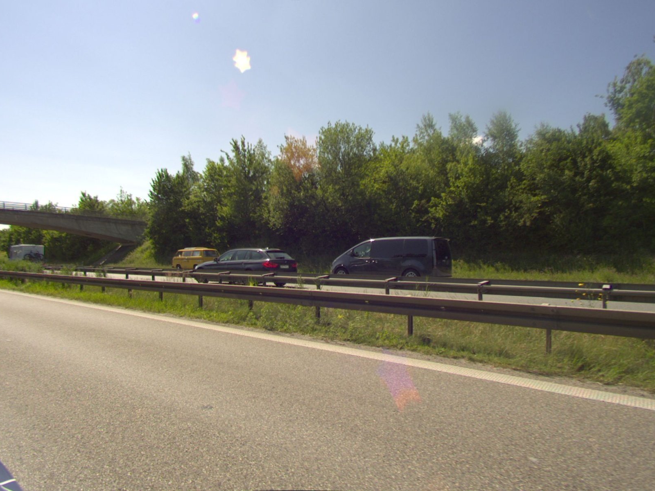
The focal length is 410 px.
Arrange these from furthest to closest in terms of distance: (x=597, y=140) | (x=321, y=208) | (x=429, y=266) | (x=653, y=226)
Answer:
1. (x=321, y=208)
2. (x=597, y=140)
3. (x=653, y=226)
4. (x=429, y=266)

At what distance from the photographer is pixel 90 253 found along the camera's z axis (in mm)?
70262

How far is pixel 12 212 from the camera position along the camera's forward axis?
170ft

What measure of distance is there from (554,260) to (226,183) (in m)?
35.5

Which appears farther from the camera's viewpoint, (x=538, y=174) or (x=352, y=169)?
(x=352, y=169)

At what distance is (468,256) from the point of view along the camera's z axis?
14.5 m

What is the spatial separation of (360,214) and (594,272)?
16.5 metres

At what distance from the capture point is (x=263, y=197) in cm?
4398

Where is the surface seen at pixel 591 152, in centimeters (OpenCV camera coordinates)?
(1660, -570, 2708)

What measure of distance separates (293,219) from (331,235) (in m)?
3.95

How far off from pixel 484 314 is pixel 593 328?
1.21 metres

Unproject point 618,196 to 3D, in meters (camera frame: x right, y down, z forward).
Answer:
(17.32, -2.86, 25.81)

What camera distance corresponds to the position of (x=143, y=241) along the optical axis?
66378 mm

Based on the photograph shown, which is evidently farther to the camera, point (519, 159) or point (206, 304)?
point (519, 159)

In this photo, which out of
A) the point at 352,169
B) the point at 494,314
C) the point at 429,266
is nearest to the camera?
the point at 494,314

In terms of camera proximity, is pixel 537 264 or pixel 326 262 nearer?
pixel 326 262

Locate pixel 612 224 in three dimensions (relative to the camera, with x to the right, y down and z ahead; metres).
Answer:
(16.35, -1.20, 24.85)

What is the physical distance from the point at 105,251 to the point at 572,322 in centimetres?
7873

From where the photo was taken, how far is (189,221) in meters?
51.7

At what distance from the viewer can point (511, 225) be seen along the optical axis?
90.3 ft

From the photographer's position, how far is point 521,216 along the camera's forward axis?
90.5 feet

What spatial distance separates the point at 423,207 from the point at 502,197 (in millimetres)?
5626

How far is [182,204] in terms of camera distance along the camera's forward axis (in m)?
52.1
